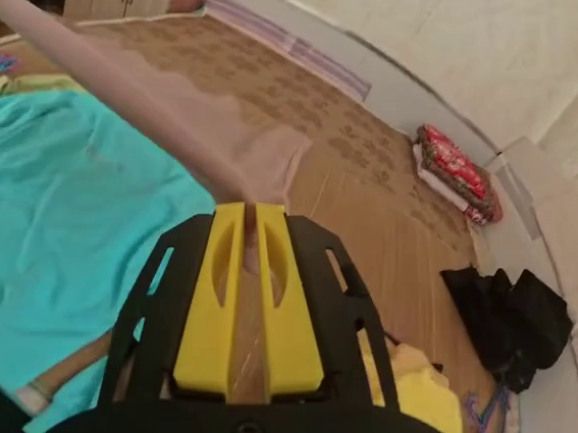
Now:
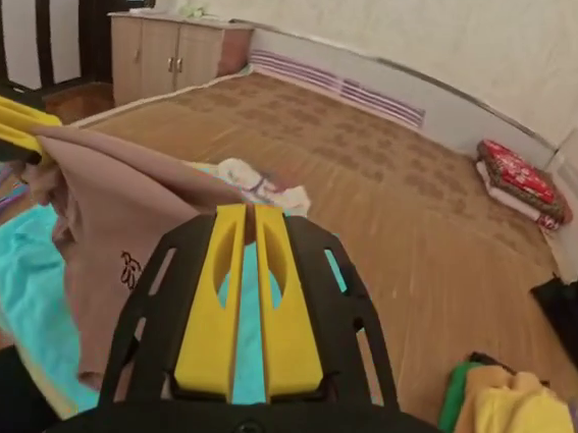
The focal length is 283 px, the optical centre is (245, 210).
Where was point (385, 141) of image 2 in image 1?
[322, 102]
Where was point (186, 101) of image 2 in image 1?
[122, 29]
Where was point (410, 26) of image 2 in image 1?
[374, 0]
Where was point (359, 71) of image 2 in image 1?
[313, 33]
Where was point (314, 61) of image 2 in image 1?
[270, 15]
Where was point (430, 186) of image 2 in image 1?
[355, 152]
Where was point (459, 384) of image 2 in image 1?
hidden
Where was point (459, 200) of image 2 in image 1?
[383, 172]
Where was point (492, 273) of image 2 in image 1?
[401, 245]
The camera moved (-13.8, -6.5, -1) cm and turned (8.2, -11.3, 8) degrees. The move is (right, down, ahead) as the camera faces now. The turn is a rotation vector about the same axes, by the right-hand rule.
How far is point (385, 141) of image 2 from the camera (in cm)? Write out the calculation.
In image 1: (322, 102)
Lens distortion: too large to triangulate
Depth by eye ≈ 136.7 cm
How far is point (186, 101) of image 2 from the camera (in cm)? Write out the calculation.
In image 1: (122, 29)
Lens distortion: too large to triangulate
Depth by eye ≈ 131.6 cm
